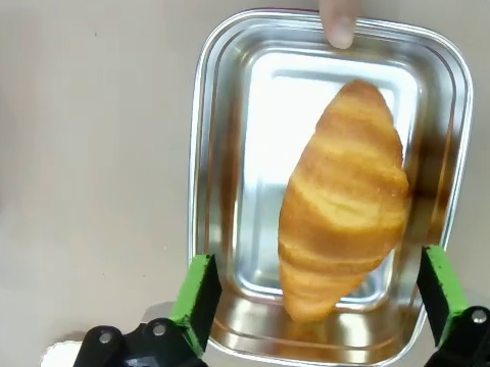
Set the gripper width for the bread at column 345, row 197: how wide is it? Looks like 65 millimeters.
